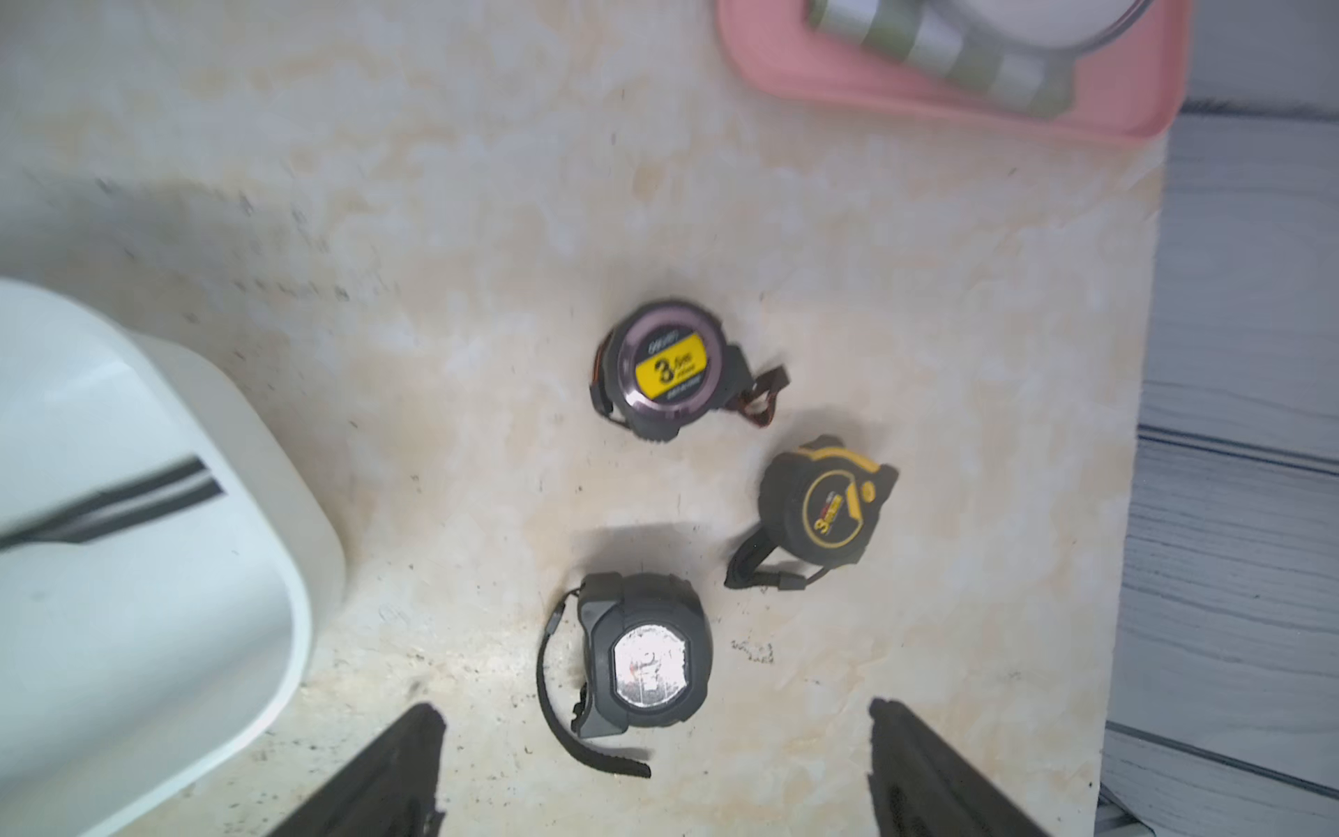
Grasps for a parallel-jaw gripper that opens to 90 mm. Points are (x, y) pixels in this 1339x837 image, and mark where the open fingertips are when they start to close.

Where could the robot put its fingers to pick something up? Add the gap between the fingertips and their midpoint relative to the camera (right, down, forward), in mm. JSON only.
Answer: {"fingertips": [[765, 447], [828, 580]], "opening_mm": 84, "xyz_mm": [78, 37, 266]}

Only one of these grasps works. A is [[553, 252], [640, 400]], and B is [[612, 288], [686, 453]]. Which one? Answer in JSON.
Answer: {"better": "B", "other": "finger_hits_object"}

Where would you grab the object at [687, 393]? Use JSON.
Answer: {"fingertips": [[613, 297], [693, 439]]}

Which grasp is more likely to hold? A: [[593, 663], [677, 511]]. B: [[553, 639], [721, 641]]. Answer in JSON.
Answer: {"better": "B", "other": "finger_hits_object"}

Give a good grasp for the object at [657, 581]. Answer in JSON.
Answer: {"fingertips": [[563, 651], [714, 637]]}

